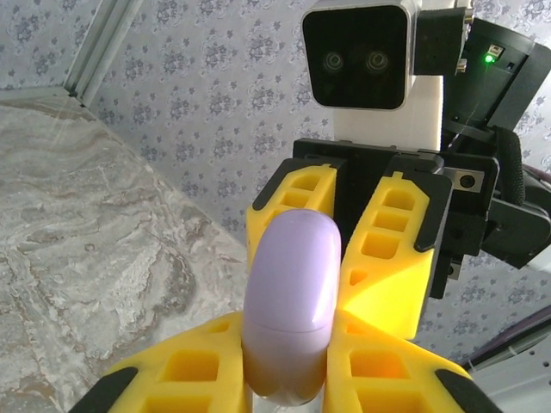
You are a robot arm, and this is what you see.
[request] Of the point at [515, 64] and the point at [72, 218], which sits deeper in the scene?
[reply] The point at [72, 218]
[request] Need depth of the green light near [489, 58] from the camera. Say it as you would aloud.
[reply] Eighteen centimetres
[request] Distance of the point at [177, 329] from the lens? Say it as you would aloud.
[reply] Forty-five centimetres
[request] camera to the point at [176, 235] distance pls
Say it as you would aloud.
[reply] Fifty-seven centimetres
